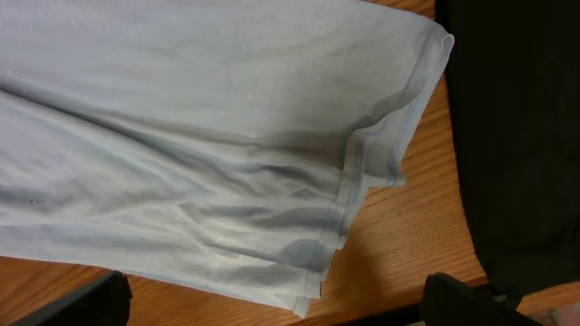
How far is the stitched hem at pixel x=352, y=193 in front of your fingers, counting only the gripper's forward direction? around 20.2 centimeters
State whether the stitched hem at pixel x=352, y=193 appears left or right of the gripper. right
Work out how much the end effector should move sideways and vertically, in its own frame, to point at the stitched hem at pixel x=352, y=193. 7.4 centimeters right, 7.5 centimeters down
